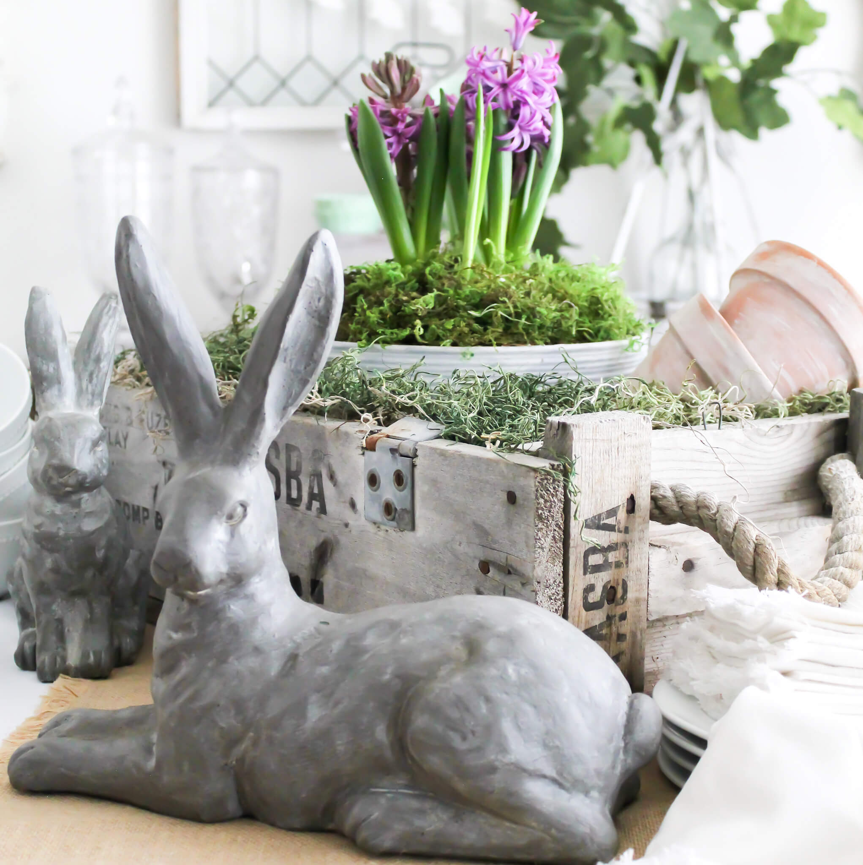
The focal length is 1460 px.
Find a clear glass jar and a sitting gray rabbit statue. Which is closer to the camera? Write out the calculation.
Clear glass jar: pixel (122, 188), depth ≈ 163.8 cm
Sitting gray rabbit statue: pixel (74, 510), depth ≈ 106.3 cm
Comparison: 106.3 < 163.8
Closer to the camera: sitting gray rabbit statue
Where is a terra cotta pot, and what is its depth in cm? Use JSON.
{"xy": [705, 354], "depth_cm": 110.9}
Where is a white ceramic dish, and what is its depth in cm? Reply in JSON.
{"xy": [503, 357], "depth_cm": 110.0}
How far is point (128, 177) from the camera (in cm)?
164.2
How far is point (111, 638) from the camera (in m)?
1.078
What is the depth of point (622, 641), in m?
0.962
